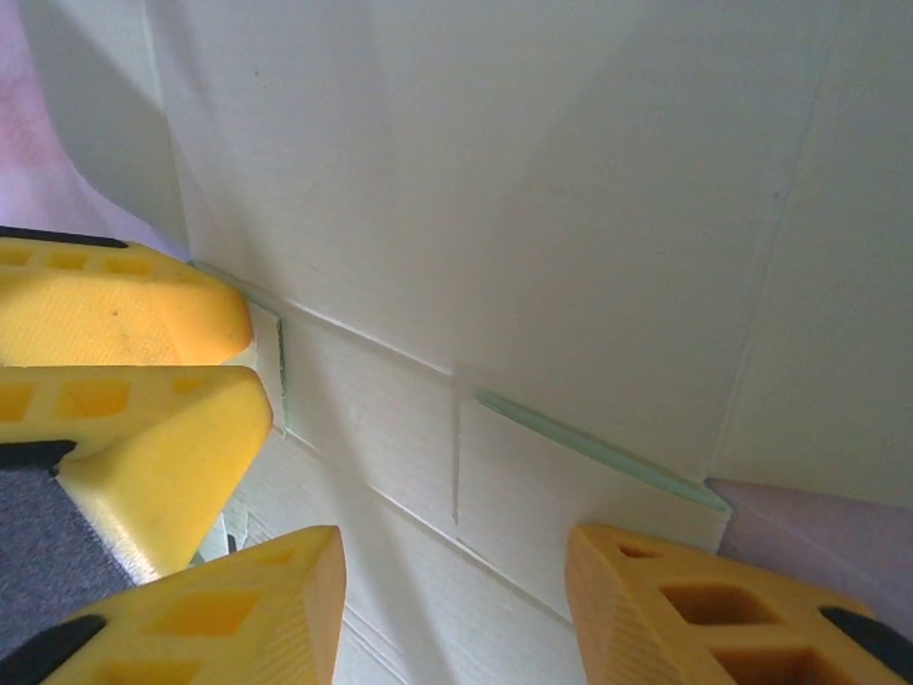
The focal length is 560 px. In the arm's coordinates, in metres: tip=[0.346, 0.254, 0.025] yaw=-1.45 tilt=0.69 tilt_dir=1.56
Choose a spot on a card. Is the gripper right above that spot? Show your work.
Card: at (542, 200)
Where the gripper would land: (508, 511)
Gap right in the image: about 0.006 m
Gap up in the image: about 0.056 m
Image right, in the arm's axes = (cos(yaw), sin(yaw)) = (cos(-1.45), sin(-1.45)) = (0.121, -0.993)
Image up, in the arm's axes = (-sin(yaw), cos(yaw)) = (0.993, 0.121)
Move = gap right * image right + gap up * image up = 0.006 * (0.121, -0.993) + 0.056 * (0.993, 0.121) = (0.056, 0.001) m
Goal = tip + move = (0.346, 0.254) + (0.056, 0.001) = (0.402, 0.255) m
Length of the move = sqrt(0.056^2 + 0.001^2) = 0.056 m
Lined up (within 0.02 m)? 0.056 >= 0.02, so no
